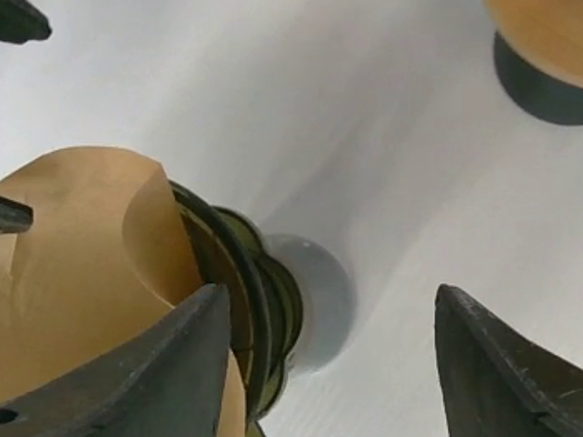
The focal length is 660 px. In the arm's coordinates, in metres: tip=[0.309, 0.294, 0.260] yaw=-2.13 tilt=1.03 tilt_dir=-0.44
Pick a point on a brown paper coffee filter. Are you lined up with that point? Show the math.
Brown paper coffee filter: pixel (34, 304)
Where the gripper would land, going straight down: (407, 299)
Gap right in the image ≈ -0.077 m
Gap up in the image ≈ -0.002 m
Image right, in the arm's axes = (cos(yaw), sin(yaw)) = (cos(-2.13), sin(-2.13)) = (-0.531, -0.848)
Image up, in the arm's axes = (-sin(yaw), cos(yaw)) = (0.848, -0.531)
Move = gap right × image right + gap up × image up = -0.077 × (-0.531, -0.848) + (-0.002) × (0.848, -0.531) = (0.039, 0.066) m
Target = tip + move = (0.309, 0.294) + (0.039, 0.066) = (0.348, 0.360) m
Distance to move = √(0.039² + 0.066²) = 0.077 m
Lined up (within 0.02 m)? 0.077 ≥ 0.02, so no
